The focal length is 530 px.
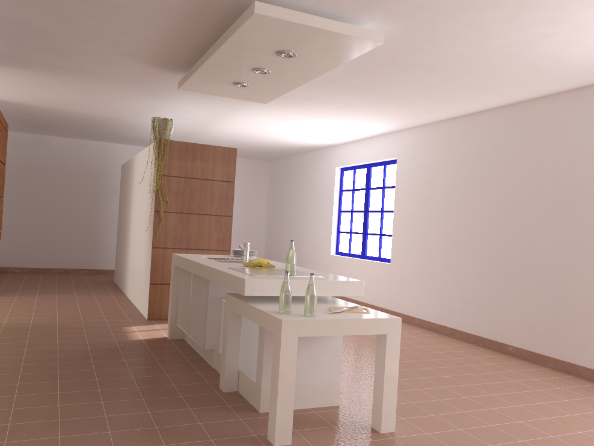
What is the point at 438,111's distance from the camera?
5.88 m

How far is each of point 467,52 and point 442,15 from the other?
2.34 ft

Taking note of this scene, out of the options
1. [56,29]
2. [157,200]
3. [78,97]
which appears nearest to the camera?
[56,29]

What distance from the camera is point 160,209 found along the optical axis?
19.3 feet

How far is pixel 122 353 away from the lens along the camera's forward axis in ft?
14.3

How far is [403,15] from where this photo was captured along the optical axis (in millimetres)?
3381

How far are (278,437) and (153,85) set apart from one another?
4.05 metres

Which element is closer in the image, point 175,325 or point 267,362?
point 267,362

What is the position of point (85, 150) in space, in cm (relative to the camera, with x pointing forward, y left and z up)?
(995, 394, 134)

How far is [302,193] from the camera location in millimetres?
9859

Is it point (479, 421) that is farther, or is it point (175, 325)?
point (175, 325)

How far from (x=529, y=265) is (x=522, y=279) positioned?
16 cm

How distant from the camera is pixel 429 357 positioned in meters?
4.92

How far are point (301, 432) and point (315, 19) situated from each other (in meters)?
2.43

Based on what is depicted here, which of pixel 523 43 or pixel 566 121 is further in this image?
pixel 566 121

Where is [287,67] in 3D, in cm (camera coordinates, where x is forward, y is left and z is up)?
(415, 7, 121)

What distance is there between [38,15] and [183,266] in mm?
2192

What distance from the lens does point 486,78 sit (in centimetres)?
458

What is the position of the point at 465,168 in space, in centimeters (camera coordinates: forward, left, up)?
(595, -188, 60)

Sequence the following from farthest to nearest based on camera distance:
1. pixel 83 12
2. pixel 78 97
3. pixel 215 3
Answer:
1. pixel 78 97
2. pixel 83 12
3. pixel 215 3

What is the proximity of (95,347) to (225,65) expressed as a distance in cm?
258

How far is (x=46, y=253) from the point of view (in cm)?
971

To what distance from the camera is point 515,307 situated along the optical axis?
520cm
